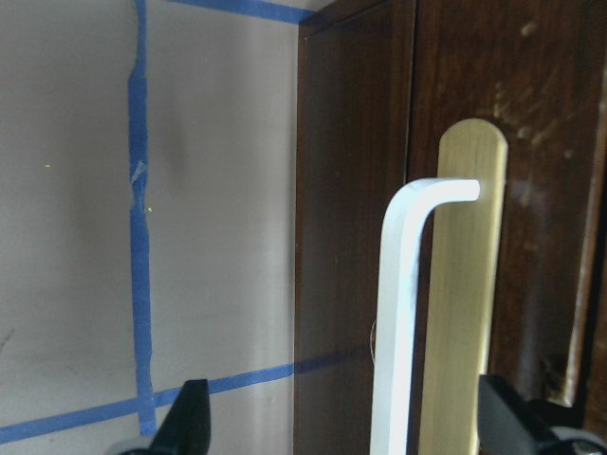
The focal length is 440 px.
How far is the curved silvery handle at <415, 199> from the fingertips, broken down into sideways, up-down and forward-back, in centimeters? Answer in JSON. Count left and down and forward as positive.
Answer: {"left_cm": -2.3, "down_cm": -6.9, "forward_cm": -0.9}
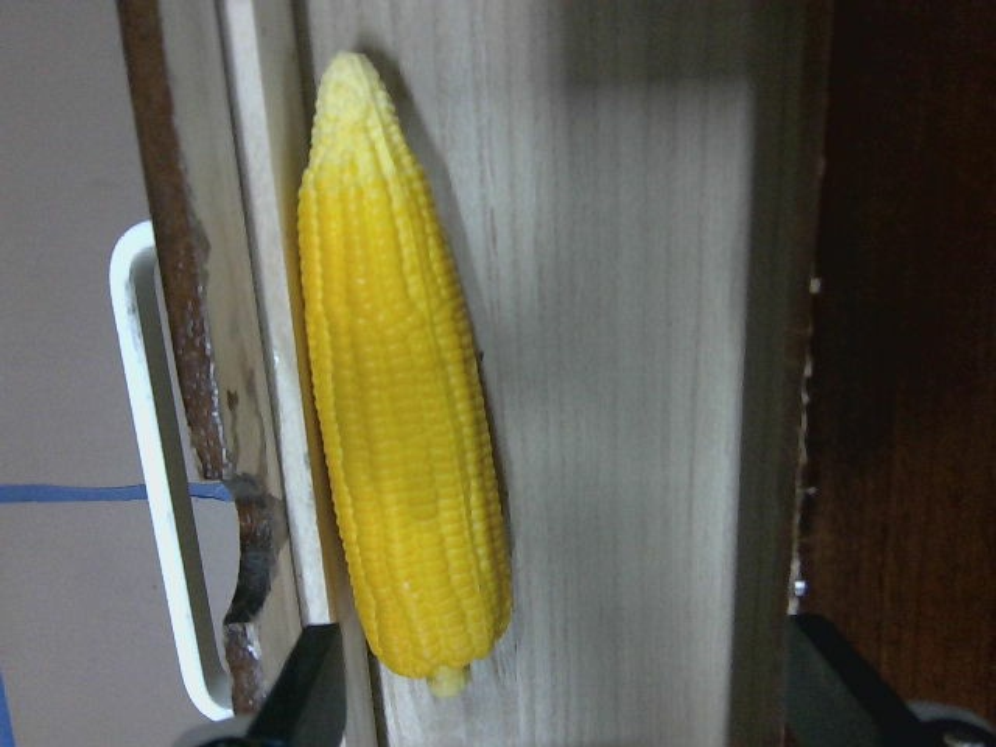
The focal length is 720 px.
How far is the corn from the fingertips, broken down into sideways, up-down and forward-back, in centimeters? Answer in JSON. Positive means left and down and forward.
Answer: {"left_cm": 3.7, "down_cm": -5.0, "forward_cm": 1.9}
